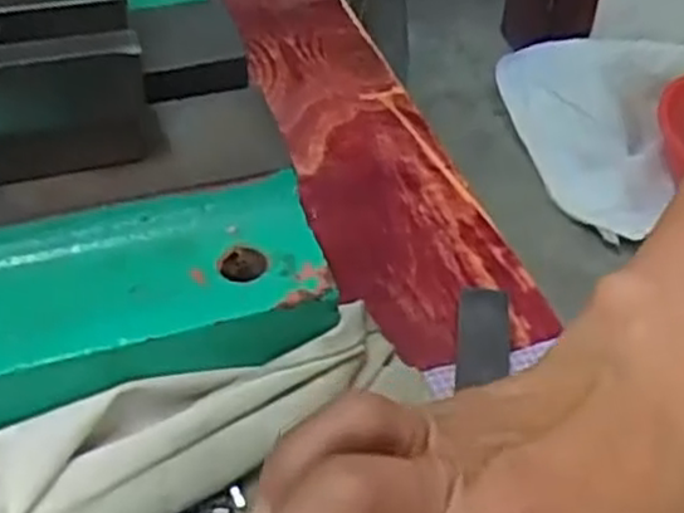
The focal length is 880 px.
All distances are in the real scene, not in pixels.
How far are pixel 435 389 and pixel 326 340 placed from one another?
5.0cm

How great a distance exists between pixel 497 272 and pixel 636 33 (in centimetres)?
146.0

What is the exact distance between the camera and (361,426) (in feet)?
0.61

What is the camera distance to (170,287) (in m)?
0.26

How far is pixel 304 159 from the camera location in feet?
1.28

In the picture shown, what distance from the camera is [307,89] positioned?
42.3 centimetres

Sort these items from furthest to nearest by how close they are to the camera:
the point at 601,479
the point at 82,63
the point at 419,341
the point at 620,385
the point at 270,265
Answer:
the point at 419,341 → the point at 270,265 → the point at 82,63 → the point at 620,385 → the point at 601,479

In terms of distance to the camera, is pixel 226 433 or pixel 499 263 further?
pixel 499 263

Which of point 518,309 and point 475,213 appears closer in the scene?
point 518,309

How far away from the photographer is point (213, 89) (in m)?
0.30

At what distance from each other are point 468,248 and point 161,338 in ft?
0.49

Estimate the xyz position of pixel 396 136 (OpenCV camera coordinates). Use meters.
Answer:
(0.025, -0.055, 0.402)

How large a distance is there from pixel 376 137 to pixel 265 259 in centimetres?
14.8

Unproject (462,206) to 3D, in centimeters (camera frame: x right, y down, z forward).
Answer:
(5.1, -2.1, 37.5)

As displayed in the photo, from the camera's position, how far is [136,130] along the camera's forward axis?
27.1 cm

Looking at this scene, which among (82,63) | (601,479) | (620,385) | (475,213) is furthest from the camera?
(475,213)

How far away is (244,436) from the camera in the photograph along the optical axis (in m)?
0.26

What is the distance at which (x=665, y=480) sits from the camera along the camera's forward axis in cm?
19.0

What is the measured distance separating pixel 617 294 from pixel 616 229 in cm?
121.0

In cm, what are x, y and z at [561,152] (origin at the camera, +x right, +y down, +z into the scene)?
(39.4, -18.6, 157.8)

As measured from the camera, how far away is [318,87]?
423 mm

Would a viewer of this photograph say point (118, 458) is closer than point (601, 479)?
No

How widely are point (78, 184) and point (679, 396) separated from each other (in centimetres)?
18.0
